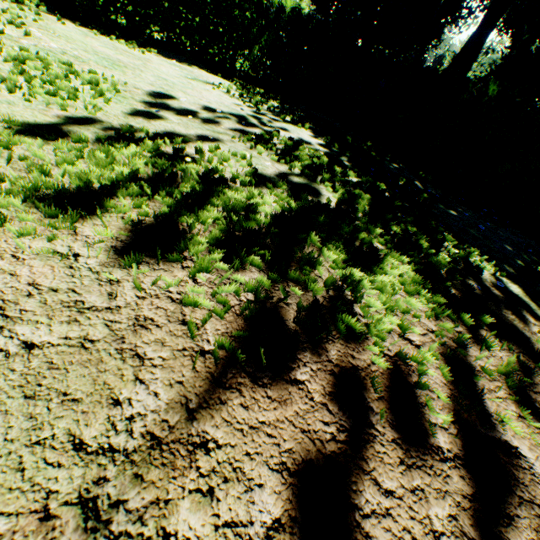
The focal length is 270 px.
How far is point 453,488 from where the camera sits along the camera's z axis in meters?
1.22

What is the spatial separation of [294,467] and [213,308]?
80 centimetres

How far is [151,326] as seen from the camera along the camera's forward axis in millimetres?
1314

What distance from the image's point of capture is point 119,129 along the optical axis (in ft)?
9.32

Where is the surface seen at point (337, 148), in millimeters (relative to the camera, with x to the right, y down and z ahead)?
(1332, -2405, 5363)

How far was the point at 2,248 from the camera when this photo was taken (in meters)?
1.35

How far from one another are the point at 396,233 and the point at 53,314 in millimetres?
2909

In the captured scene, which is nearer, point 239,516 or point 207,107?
point 239,516

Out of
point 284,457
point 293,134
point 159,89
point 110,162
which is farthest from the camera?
point 293,134

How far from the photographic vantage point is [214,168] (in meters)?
2.62

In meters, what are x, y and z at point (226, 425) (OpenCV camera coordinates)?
(-0.18, 0.63, 1.09)

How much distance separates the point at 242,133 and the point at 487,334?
3762 millimetres

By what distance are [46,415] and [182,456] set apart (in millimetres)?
484

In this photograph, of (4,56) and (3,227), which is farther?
(4,56)

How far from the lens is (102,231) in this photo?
166cm

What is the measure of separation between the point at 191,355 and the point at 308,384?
59cm

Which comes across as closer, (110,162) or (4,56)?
(110,162)

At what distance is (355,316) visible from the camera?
1.72 m

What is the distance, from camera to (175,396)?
3.65 feet

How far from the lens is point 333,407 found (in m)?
1.32

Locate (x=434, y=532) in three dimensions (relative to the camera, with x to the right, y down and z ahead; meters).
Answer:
(0.65, 1.03, 1.06)

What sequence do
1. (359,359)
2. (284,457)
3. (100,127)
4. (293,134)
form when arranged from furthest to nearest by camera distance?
(293,134) → (100,127) → (359,359) → (284,457)

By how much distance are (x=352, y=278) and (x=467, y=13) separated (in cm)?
5077
